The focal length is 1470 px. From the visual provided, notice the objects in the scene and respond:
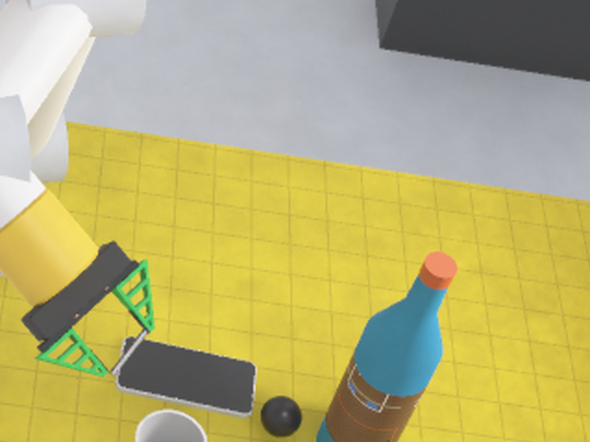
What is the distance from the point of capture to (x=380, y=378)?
1.41m

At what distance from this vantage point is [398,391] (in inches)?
55.65

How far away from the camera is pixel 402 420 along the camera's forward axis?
57.51 inches

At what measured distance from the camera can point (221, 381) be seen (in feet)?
5.10

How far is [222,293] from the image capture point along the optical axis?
5.400 feet

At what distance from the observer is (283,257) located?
1.70 m

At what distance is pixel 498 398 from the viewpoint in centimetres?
164.3
